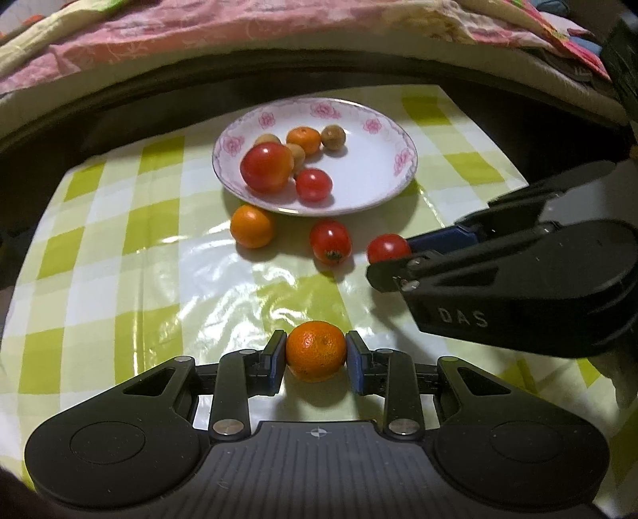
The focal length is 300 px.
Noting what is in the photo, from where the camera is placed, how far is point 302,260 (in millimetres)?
220

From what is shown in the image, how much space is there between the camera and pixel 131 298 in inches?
7.64

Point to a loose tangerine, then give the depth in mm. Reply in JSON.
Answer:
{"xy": [252, 226], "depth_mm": 206}

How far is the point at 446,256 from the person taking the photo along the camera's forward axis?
11.4 centimetres

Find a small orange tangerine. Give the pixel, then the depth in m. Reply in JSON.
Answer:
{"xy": [314, 345], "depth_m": 0.136}

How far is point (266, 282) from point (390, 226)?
110mm

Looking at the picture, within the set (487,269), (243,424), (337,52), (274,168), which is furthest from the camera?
(337,52)

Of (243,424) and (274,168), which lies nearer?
(243,424)

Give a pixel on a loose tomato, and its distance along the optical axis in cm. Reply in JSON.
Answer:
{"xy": [330, 242], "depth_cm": 20.1}

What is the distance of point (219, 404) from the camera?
70mm

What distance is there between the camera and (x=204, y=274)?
210 millimetres

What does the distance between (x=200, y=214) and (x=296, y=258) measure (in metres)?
0.098

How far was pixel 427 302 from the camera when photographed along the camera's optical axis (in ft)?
0.342

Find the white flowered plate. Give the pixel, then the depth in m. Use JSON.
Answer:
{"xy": [379, 179], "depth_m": 0.259}

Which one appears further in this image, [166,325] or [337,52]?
[337,52]

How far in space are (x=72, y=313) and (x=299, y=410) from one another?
0.642 ft

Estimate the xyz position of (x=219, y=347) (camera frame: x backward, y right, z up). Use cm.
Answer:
(-18.0, -6.3, -5.0)

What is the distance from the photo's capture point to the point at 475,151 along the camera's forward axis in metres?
0.308

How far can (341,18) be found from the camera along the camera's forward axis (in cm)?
24.0

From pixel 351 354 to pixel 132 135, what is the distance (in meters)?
0.379

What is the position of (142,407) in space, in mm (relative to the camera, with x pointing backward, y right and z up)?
(-61, -45, -35)
